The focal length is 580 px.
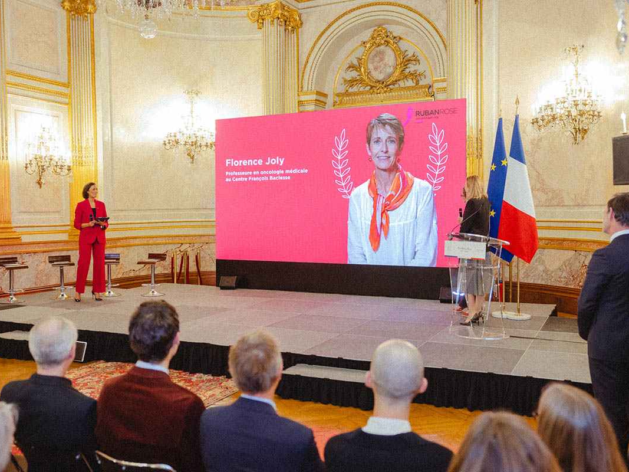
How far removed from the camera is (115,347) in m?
5.77

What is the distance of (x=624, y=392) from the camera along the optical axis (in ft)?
9.65

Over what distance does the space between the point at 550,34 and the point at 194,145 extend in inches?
243

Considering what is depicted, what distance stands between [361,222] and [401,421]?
246 inches

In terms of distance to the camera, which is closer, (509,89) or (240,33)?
(509,89)

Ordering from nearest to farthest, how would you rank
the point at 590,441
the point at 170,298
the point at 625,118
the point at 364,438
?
1. the point at 590,441
2. the point at 364,438
3. the point at 625,118
4. the point at 170,298

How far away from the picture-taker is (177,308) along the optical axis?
23.3ft

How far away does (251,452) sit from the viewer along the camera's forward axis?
1.83m

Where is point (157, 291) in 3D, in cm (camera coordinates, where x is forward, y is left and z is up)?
(866, 235, -82)

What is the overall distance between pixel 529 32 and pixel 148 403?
7.94m

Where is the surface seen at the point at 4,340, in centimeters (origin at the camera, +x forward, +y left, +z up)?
(598, 319, -108)

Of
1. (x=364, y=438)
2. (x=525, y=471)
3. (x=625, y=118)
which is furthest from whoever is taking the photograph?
(x=625, y=118)

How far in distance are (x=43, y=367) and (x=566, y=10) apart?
26.6 feet

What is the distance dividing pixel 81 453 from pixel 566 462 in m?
1.70

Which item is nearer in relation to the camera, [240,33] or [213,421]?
[213,421]

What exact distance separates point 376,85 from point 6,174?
6092 millimetres

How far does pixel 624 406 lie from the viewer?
295cm

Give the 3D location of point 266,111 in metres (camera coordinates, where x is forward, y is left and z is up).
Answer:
(10.40, 0.87, 2.24)

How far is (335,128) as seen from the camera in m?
8.12

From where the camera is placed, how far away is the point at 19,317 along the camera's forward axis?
6.61 m

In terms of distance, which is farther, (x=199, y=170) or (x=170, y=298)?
(x=199, y=170)

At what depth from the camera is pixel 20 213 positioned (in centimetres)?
877

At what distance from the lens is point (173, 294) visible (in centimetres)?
842
